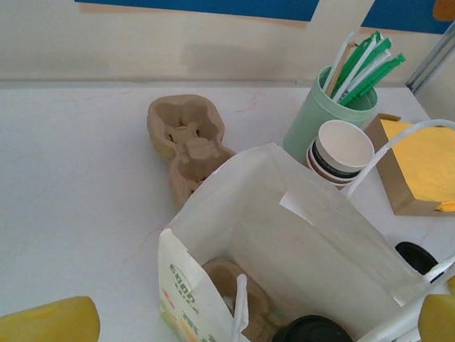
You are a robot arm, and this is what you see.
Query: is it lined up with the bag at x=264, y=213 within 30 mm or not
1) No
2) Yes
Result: 1)
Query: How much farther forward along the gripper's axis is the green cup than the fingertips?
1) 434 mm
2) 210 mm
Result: 1)
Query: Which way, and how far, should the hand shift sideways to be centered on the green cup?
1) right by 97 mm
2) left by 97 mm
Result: 1)
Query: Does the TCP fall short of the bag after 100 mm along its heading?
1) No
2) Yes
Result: 2)
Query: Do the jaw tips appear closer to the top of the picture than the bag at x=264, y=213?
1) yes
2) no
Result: 2)
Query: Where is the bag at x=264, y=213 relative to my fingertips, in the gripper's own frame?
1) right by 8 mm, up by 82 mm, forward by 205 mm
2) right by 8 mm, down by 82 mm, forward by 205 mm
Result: 2)
